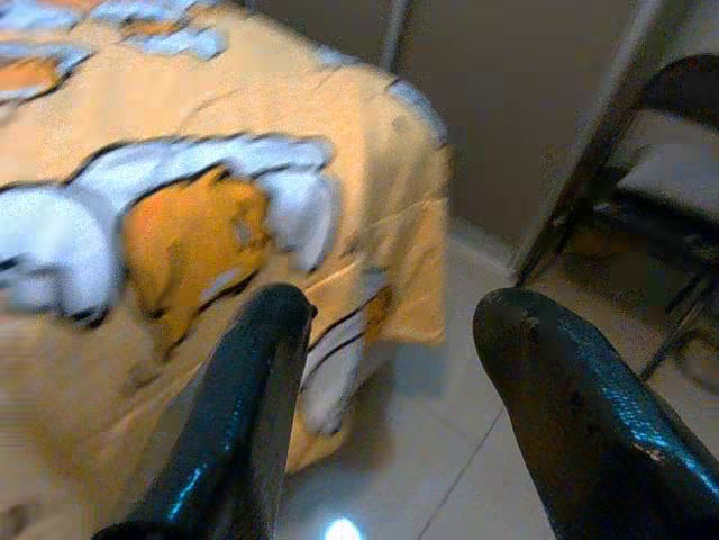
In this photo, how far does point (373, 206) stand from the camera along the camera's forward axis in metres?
0.526

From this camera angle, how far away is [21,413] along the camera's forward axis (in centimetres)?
30.1

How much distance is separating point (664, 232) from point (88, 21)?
1173mm

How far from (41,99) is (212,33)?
326mm

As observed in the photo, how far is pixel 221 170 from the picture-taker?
416 millimetres

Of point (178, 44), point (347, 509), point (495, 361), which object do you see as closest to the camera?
point (495, 361)

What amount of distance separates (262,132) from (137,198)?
6.01 inches

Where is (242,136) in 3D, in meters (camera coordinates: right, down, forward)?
(-0.116, -0.127, 0.450)

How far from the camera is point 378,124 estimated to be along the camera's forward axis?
0.572 metres

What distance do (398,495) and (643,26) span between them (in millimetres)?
1075

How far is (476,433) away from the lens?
92.9 centimetres

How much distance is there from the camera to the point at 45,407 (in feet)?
1.049

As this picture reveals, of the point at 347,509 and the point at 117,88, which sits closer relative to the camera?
the point at 117,88

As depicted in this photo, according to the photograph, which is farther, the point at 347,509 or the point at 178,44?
the point at 347,509

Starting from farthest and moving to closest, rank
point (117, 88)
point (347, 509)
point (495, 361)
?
1. point (347, 509)
2. point (117, 88)
3. point (495, 361)

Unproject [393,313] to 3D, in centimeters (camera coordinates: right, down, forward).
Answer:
(5.5, 7.7, 71.9)

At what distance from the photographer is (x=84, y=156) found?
36.9 centimetres

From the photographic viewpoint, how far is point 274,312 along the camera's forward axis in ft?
0.278

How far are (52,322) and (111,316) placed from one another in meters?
0.038

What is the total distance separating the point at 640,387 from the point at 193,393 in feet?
0.207

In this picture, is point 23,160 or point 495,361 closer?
point 495,361

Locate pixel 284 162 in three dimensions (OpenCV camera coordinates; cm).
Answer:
(-7.4, -10.3, 45.7)

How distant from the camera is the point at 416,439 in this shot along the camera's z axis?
0.890m
